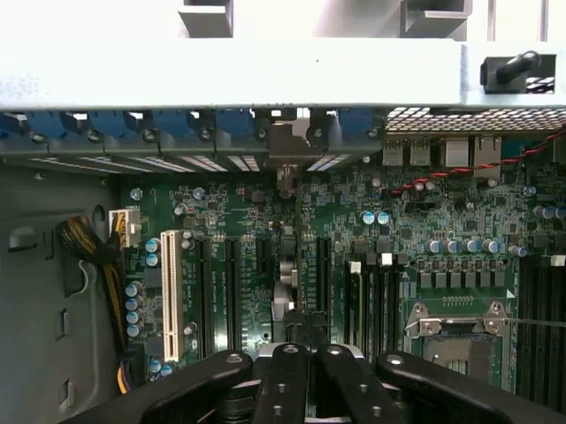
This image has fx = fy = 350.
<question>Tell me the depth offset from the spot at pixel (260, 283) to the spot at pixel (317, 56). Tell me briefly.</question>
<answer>Just about -15.2 cm.</answer>
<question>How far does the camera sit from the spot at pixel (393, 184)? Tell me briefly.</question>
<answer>Close to 23.6 cm.</answer>
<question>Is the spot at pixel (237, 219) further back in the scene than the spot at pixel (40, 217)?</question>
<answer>Yes.</answer>
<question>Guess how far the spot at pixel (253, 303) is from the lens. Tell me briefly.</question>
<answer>Somewhere near 23.7 cm.</answer>
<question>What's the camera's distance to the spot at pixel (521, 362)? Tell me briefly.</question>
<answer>About 24.4 cm.</answer>
